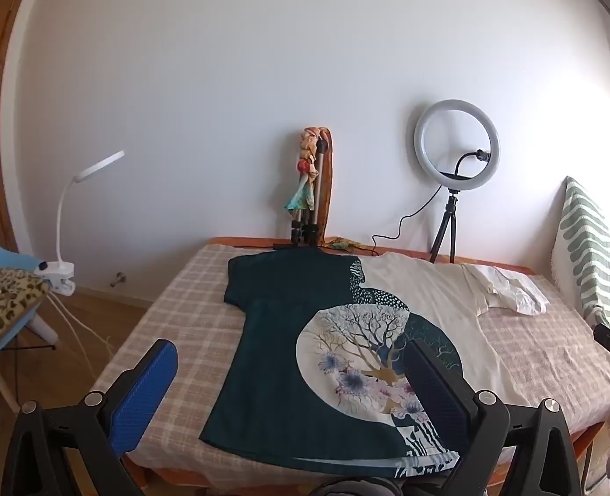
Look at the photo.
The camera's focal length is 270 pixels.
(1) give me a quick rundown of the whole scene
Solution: A dark green and cream short-sleeved shirt with a tree and flower print is spread out on a checked cloth. Behind it are a ring light on a tripod and a stand draped with colorful fabric, against a plain pale wall. Two dark gripper arms reach in from the bottom, and a white lamp stands off to the left.
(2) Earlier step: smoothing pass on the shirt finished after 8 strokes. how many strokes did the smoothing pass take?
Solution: The smoothing pass took 8 strokes.
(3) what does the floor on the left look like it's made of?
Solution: Wood or wood-look laminate.
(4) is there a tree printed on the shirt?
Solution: Yes, there is.
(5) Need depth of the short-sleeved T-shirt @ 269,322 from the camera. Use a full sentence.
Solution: The short-sleeved T-shirt @ 269,322 sits 17.2in from the camera.
